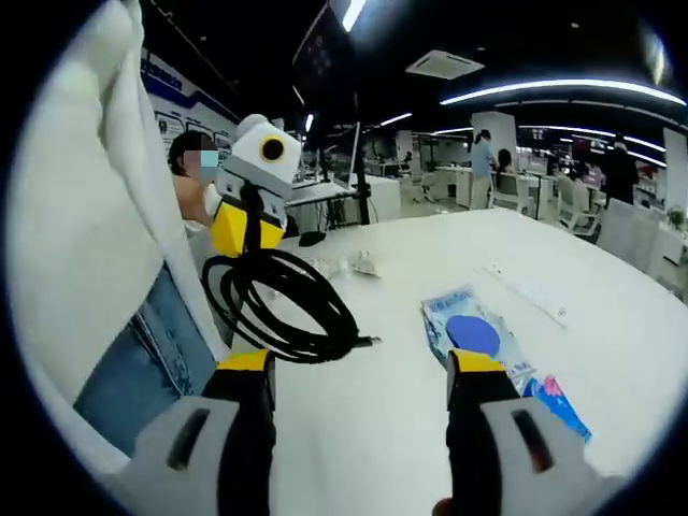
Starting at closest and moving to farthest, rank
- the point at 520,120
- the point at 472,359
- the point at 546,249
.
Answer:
the point at 472,359
the point at 546,249
the point at 520,120

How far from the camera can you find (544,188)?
2.592 meters

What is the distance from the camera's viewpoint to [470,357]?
0.088 meters

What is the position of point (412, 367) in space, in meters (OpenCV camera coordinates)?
(0.078, 0.160, 0.276)

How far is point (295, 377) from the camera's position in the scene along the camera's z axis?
272 millimetres

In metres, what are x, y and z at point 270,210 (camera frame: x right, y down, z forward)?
(-0.081, -0.039, 0.200)

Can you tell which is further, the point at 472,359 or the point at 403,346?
the point at 403,346

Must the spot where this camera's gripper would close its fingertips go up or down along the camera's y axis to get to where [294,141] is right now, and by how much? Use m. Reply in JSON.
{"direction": "up", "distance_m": 0.170}

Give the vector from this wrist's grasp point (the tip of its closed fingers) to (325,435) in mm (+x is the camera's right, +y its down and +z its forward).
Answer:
(-46, 152, 62)

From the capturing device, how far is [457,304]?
0.367 metres

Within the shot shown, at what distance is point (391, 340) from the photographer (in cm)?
33.2

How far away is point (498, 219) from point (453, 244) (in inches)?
16.30

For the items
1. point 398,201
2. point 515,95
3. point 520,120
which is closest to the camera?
point 398,201

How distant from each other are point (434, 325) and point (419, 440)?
19.3cm

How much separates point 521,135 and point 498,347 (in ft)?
12.700

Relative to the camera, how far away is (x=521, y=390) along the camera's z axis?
0.571 ft

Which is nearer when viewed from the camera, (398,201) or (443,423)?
(443,423)

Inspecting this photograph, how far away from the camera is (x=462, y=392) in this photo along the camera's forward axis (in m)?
0.067

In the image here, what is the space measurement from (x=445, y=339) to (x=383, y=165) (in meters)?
5.323

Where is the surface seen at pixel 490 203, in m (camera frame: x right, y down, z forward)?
(1.837, -0.648, 2.644)

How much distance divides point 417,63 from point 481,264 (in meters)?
3.342

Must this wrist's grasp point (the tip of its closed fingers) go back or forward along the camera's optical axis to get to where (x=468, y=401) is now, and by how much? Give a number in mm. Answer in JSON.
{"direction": "back", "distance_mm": 67}

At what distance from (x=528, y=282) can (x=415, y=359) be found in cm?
34.8

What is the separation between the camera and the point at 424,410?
21.0 centimetres

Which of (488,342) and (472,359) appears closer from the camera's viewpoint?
(472,359)

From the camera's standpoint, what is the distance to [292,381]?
0.266 metres

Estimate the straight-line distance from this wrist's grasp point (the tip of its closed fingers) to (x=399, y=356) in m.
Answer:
0.204
